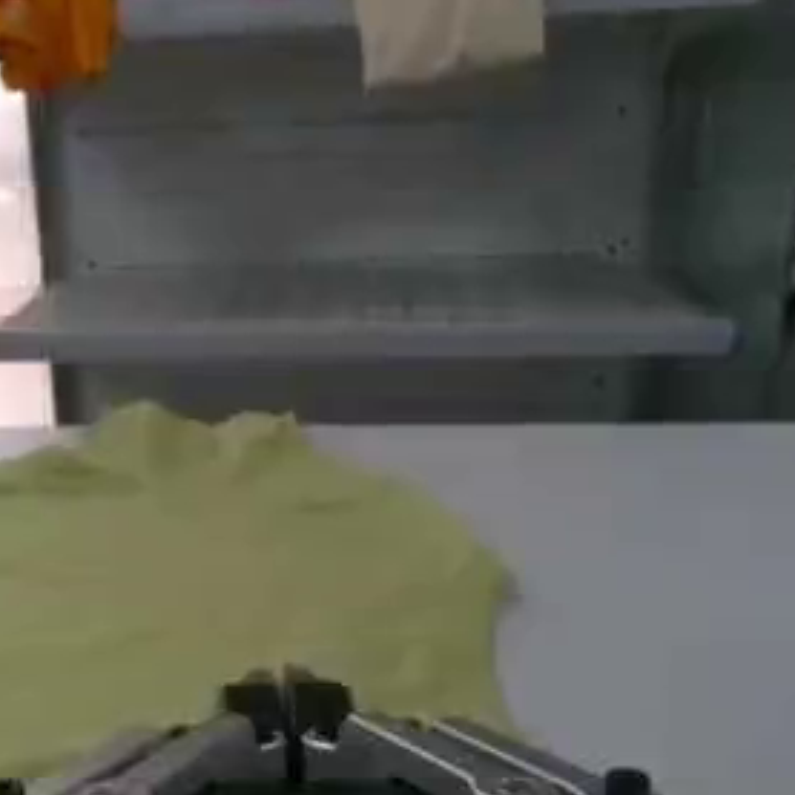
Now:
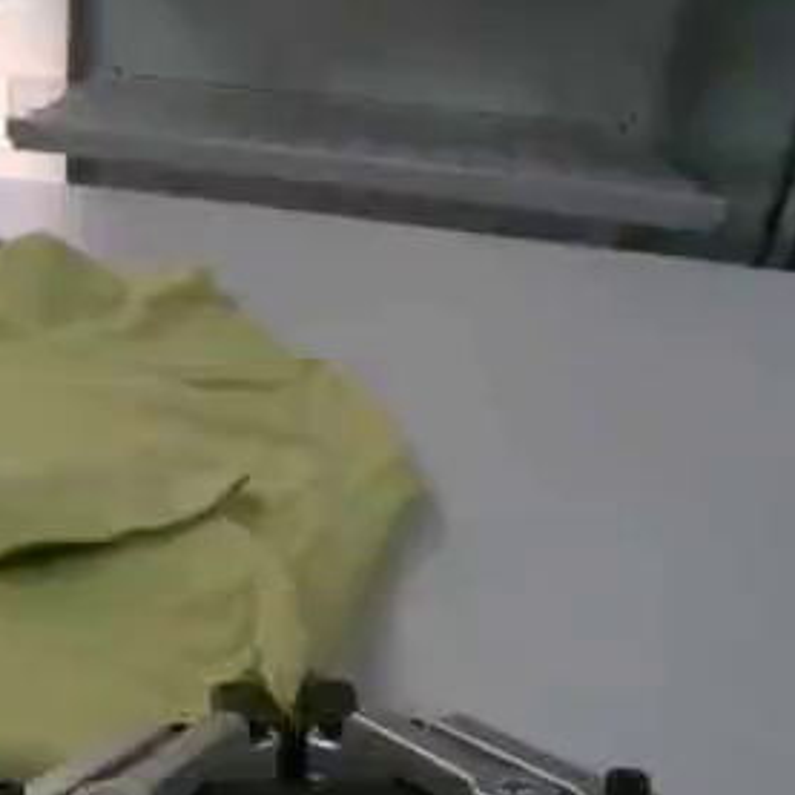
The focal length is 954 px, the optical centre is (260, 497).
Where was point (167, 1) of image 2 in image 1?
[136, 193]
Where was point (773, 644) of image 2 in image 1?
out of view
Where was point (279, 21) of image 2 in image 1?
[249, 197]
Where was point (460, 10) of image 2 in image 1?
[429, 162]
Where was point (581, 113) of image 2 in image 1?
[570, 244]
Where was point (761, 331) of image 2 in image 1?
out of view
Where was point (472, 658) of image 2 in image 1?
out of view
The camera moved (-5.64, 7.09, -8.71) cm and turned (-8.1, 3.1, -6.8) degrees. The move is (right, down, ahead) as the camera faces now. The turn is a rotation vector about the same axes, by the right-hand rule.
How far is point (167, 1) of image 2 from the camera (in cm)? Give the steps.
Match in image 1: (136, 193)
Lens distortion: small
With the camera's turn undone = (136, 193) rotated by (8.1, -3.1, 6.8) degrees = (122, 17)
Parallax in x = 122 - 167 = -45 px
Pixels from centre = 122 - 260 = -138 px
Depth = (focal length × move right - pixels from centre × move ahead) / parallax = (954 × (-5.64) - (-138) × (-8.71)) / (-45) = (-5380.56 - 1201.98) / (-45) = -6582.54 / (-45) = 146.3 cm
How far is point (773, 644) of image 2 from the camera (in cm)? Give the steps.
Match in image 1: out of view, so can't triangulate
Depth by eye ≈ 29.3 cm
